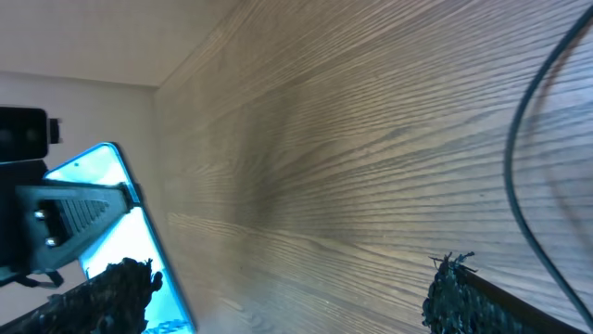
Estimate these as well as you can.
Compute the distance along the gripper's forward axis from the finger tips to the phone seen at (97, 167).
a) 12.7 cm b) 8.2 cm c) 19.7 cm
a
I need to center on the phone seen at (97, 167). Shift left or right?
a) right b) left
b
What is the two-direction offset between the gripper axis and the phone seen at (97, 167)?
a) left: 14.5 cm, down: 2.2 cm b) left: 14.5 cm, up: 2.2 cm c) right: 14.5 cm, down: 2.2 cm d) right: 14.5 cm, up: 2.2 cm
a
